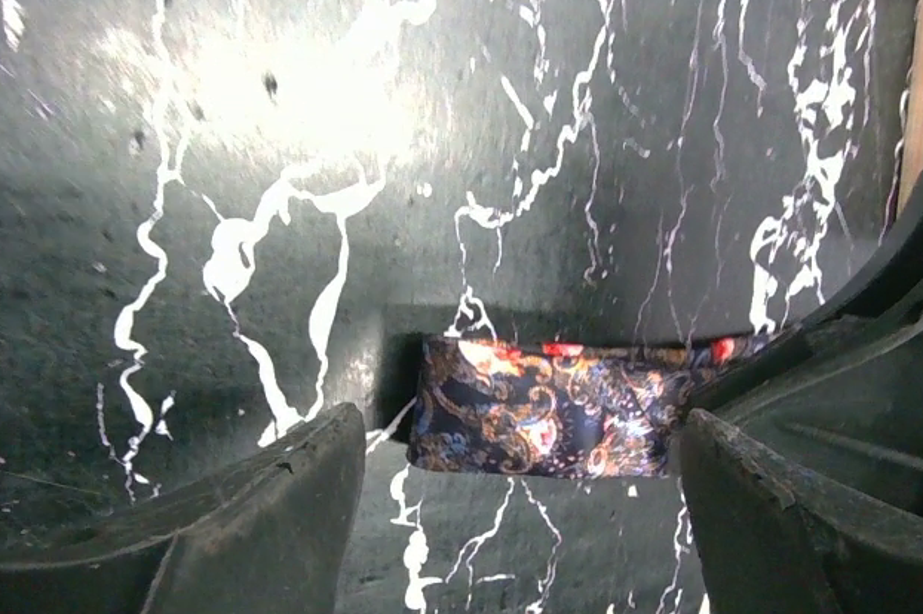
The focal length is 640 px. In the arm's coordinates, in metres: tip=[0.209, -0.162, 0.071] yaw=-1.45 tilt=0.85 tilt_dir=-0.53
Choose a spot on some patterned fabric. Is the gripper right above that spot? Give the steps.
Patterned fabric: pixel (566, 411)
Going straight down, the gripper lands at: (426, 372)
Offset right in the image: about 0.034 m
Offset up in the image: about -0.012 m
Image right, in the arm's axes = (cos(yaw), sin(yaw)) = (cos(-1.45), sin(-1.45)) = (0.121, -0.993)
Image up, in the arm's axes = (-sin(yaw), cos(yaw)) = (0.993, 0.121)
Move = offset right * image right + offset up * image up = 0.034 * (0.121, -0.993) + (-0.012) * (0.993, 0.121) = (-0.008, -0.035) m
New position = tip + move = (0.209, -0.162) + (-0.008, -0.035) = (0.201, -0.197) m
Length of the move = sqrt((-0.008)^2 + (-0.035)^2) = 0.036 m
Lined up (within 0.02 m)? 0.036 >= 0.02, so no
